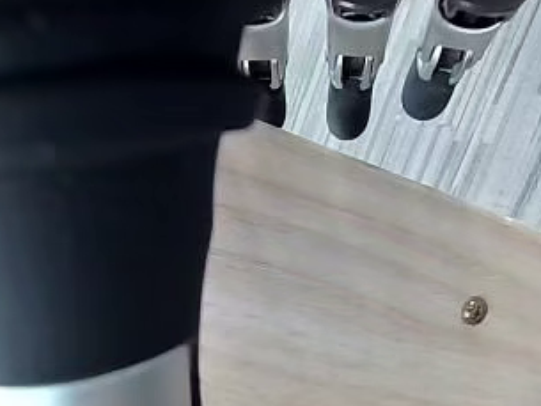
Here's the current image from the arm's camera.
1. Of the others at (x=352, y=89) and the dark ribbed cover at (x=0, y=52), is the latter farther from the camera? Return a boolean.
False
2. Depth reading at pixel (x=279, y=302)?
It's about 179 mm away.
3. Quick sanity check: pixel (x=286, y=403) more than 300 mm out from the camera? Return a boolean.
False
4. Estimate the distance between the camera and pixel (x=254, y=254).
Pixel (x=254, y=254) sits about 175 mm away.
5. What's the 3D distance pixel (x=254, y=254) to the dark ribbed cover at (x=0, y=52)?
Somewhere around 131 mm.
